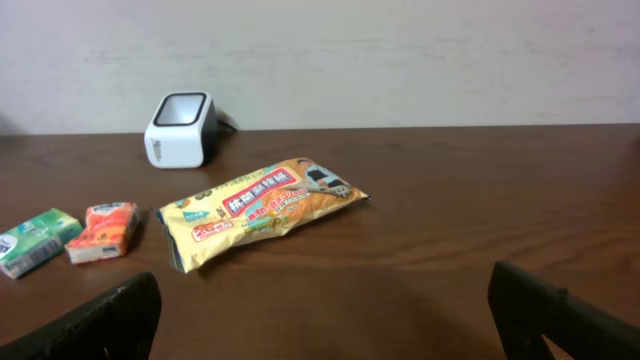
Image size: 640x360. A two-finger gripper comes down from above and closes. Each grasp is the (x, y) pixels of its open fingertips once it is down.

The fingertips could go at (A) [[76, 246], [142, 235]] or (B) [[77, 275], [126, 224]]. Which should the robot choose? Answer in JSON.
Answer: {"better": "A", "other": "finger_hits_object"}

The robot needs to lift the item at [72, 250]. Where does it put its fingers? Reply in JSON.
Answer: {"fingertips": [[65, 254], [141, 241]]}

